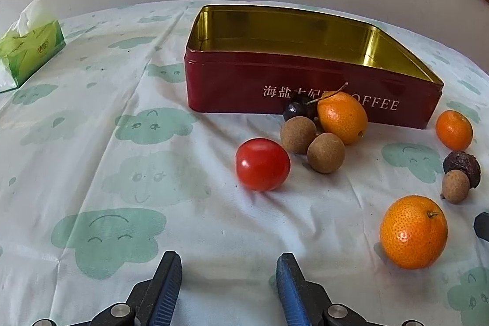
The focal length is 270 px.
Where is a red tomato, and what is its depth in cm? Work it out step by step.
Location: (261, 160)
Edge pixels: (235, 164), (290, 164)
Span in the image = 290 - 235 = 55 px
Real span ≈ 3.0 cm
Distance from the camera = focal length * real span / span in the image = 270 * 3.0 / 55 = 14.7 cm
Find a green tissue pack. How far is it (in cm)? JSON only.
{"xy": [32, 41], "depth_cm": 26.3}
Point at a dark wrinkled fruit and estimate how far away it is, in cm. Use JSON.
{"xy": [458, 160], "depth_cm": 15.0}
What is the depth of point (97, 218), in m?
0.143
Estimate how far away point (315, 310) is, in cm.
7.8
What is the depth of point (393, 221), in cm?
11.9
